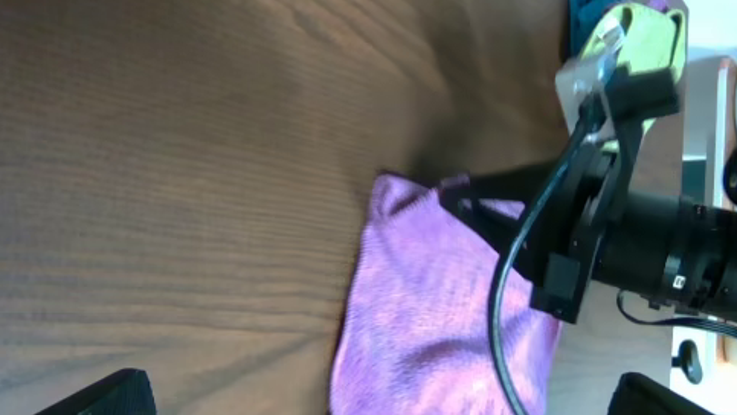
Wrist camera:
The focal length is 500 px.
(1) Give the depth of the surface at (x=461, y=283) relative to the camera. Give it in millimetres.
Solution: 398mm
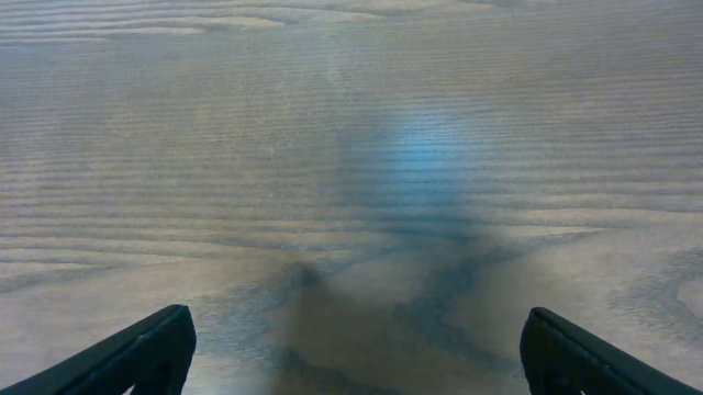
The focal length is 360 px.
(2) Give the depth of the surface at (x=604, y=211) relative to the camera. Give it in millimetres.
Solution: 185mm
